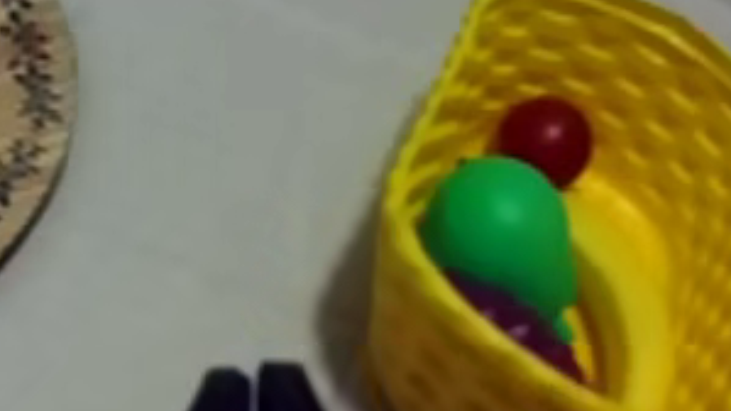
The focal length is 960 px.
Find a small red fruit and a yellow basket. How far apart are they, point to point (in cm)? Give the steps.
Small red fruit: pixel (546, 135), depth ~ 43.4 cm
Yellow basket: pixel (695, 201), depth ~ 44.4 cm
Difference in the image plane ~ 8.8 cm
Depth difference = 44.4 - 43.4 = 1.0 cm
Distance = sqrt(difference in the image plane**2 + depth difference**2) = sqrt(8.8**2 + 1.0**2) = 8.9 cm
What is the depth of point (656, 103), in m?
0.438
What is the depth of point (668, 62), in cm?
42.2
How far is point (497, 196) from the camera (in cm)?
38.0
